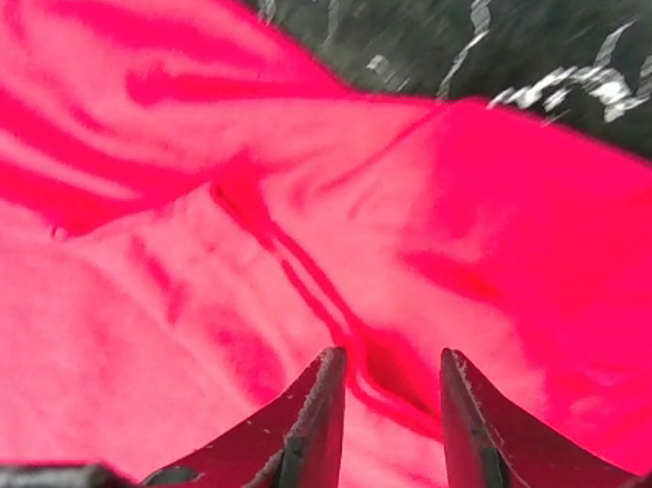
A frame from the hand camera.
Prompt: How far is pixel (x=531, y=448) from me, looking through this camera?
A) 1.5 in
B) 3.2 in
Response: B

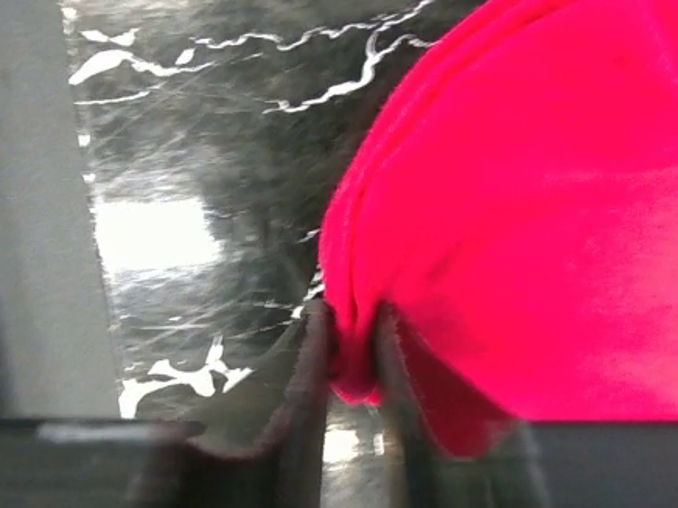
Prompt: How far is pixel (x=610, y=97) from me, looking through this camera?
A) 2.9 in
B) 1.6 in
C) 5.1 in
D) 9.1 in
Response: C

